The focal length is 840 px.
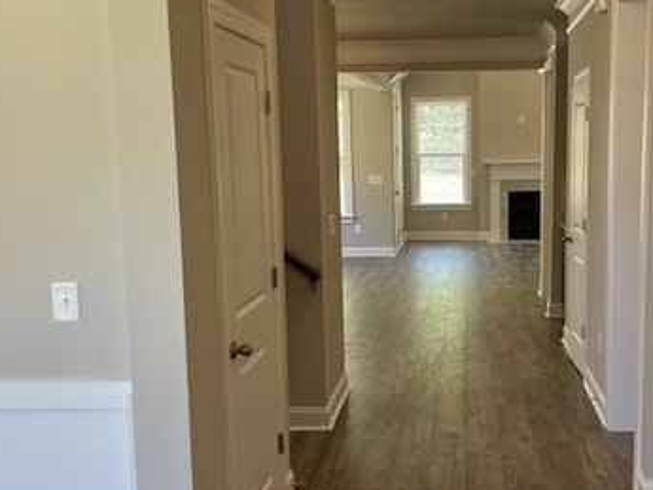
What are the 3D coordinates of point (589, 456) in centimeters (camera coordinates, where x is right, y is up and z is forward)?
(130, -105, 400)

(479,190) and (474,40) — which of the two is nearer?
(474,40)

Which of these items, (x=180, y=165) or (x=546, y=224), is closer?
(x=180, y=165)

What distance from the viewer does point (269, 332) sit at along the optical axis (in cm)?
335

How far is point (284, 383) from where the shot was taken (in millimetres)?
3608

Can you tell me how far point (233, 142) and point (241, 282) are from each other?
0.48m

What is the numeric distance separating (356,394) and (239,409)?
2414 millimetres

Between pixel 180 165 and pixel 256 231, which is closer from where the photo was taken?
pixel 180 165

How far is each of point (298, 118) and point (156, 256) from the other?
7.30 feet

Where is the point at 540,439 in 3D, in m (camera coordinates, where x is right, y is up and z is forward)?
(1.12, -1.03, 4.28)

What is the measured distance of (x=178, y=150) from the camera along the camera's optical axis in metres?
2.31

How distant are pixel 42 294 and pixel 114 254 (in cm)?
25

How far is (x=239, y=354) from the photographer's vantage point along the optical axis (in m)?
2.88

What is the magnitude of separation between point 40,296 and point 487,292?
675 cm

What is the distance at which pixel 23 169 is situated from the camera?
250 cm

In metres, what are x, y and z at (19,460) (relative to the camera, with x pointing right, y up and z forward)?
(-0.92, -0.65, 2.62)

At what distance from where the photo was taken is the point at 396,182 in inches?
497

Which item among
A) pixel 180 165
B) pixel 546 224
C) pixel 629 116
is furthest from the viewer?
pixel 546 224

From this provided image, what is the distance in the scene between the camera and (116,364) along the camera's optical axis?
2522mm

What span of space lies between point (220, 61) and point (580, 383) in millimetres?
3541

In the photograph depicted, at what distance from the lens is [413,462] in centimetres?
406

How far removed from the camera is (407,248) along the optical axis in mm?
12849

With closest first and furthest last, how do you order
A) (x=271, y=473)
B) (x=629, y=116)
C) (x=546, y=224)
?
(x=271, y=473) → (x=629, y=116) → (x=546, y=224)
